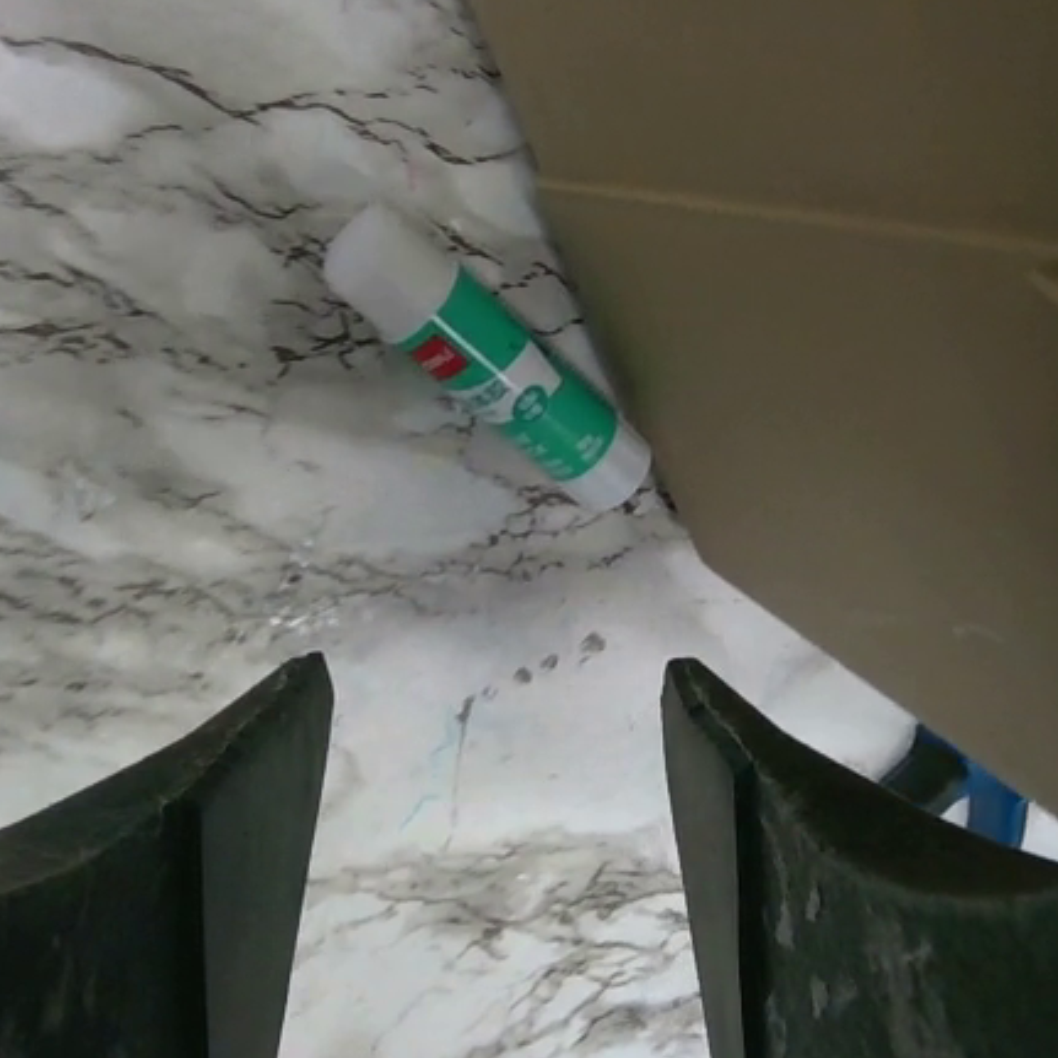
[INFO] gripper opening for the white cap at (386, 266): 2 cm.
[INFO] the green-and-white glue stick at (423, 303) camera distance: 17 cm.
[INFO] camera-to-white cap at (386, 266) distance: 17 cm.
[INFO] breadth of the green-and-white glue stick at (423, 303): 2 cm.
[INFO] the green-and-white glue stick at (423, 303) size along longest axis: 8 cm.
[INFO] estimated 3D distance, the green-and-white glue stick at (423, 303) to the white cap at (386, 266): 1 cm.
